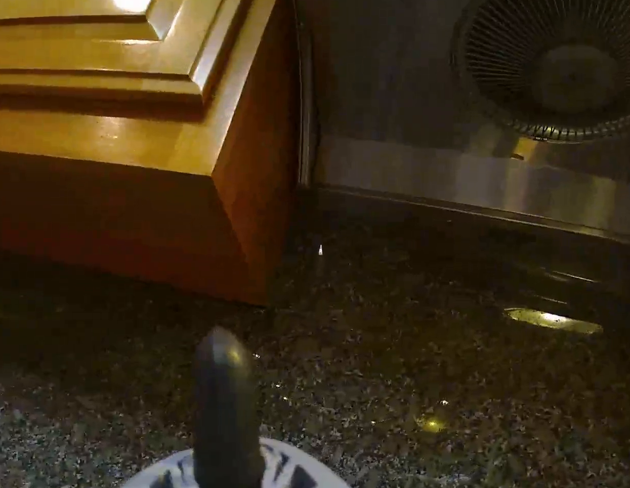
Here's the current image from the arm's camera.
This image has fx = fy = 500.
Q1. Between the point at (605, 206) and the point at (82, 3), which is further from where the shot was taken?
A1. the point at (605, 206)

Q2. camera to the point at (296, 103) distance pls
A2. approximately 58.7 centimetres

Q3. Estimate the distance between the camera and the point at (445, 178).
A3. approximately 60.7 centimetres

